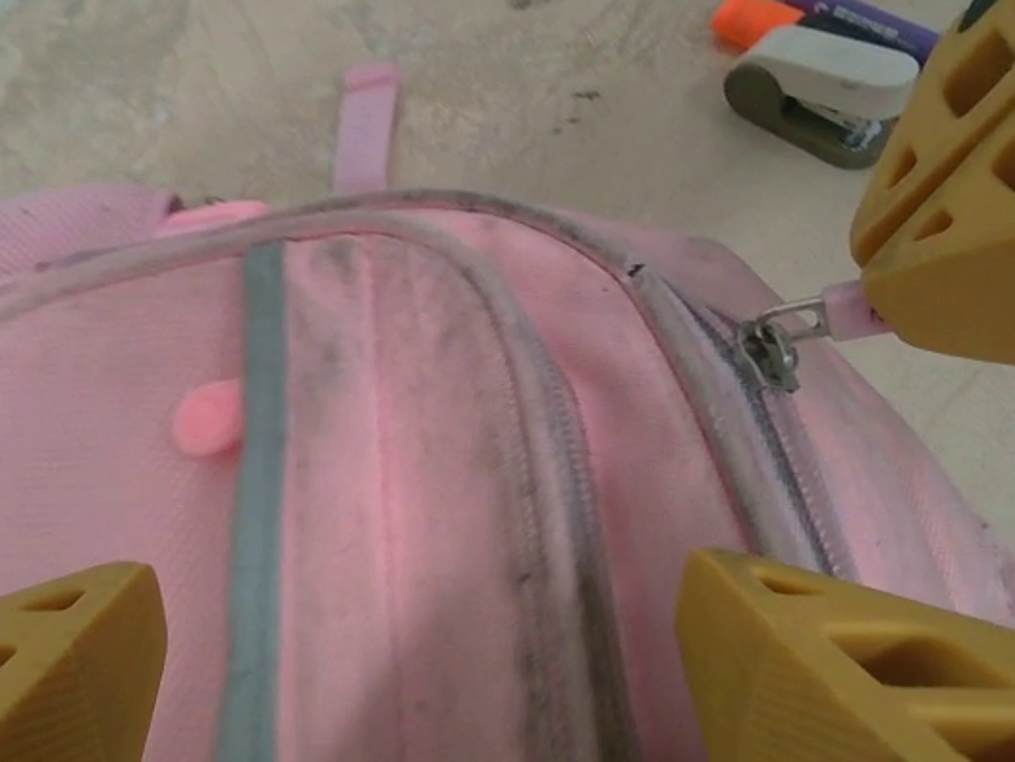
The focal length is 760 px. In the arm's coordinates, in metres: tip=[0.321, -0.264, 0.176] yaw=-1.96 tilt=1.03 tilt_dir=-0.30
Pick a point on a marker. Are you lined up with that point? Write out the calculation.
Marker: at (842, 4)
Spot straight below the gripper: (504, 713)
Error right in the image ≈ 0.166 m
Error up in the image ≈ 0.273 m
Image right, in the arm's axes = (cos(yaw), sin(yaw)) = (cos(-1.96), sin(-1.96)) = (-0.379, -0.925)
Image up, in the arm's axes = (-sin(yaw), cos(yaw)) = (0.925, -0.379)
Move = error right × image right + error up × image up = 0.166 × (-0.379, -0.925) + 0.273 × (0.925, -0.379) = (0.190, -0.257) m
New position = tip + move = (0.321, -0.264) + (0.190, -0.257) = (0.511, -0.521) m
Distance to move = √(0.190² + (-0.257)²) = 0.320 m
Lined up (within 0.02 m)? 0.320 ≥ 0.02, so no
